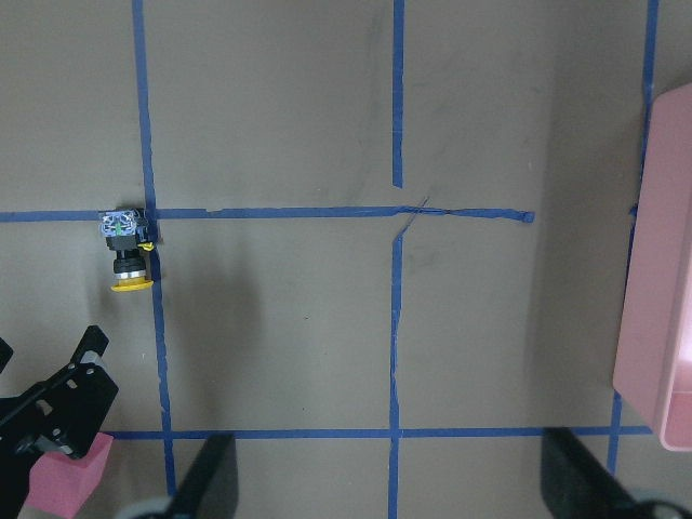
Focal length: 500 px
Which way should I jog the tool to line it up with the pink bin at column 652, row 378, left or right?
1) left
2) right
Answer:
2)
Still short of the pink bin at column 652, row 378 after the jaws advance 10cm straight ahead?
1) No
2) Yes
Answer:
2)
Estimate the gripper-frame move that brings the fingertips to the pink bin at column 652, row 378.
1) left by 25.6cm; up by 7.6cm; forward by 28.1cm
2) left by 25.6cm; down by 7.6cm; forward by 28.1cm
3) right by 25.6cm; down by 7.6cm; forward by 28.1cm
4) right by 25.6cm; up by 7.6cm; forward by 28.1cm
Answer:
3)
